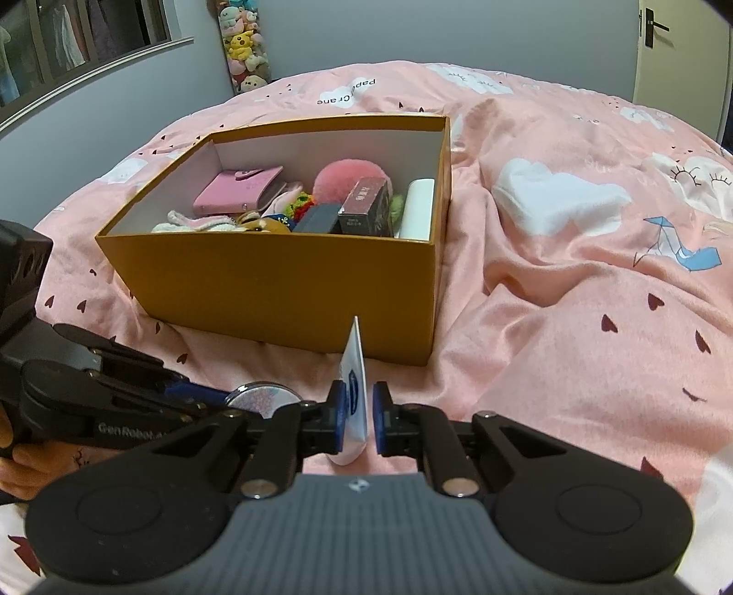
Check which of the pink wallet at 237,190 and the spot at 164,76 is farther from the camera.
Looks like the spot at 164,76.
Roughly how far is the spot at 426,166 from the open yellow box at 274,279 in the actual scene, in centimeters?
22.6 centimeters
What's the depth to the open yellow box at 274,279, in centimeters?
22.1 centimeters, roughly.
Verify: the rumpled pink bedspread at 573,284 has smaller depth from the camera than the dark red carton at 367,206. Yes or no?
Yes.
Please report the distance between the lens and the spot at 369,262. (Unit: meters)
0.188 meters from the camera.
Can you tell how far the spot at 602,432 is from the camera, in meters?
0.112 meters.
